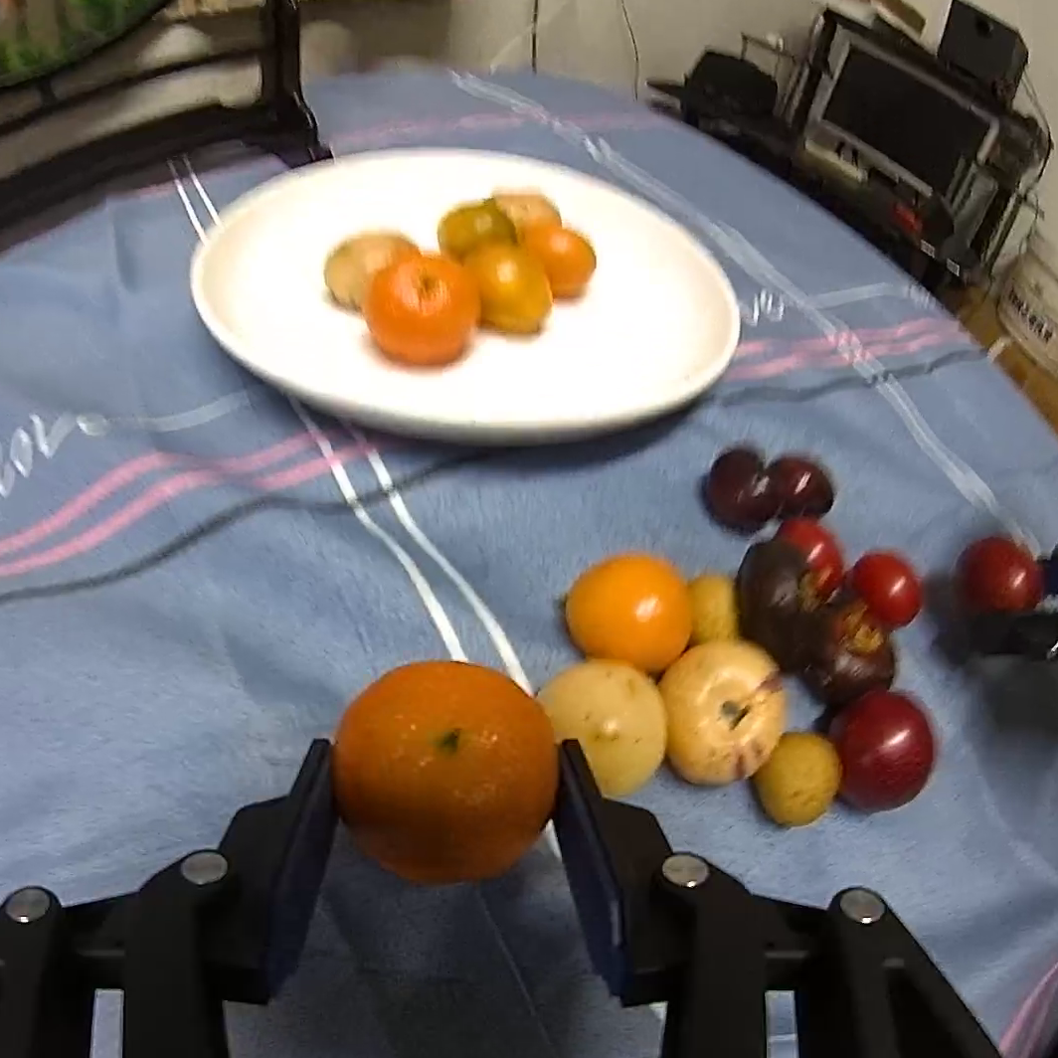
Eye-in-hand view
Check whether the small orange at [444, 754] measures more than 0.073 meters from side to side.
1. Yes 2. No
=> 2.
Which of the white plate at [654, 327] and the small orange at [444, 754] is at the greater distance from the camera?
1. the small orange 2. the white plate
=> 2.
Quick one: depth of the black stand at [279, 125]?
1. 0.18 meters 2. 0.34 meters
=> 2.
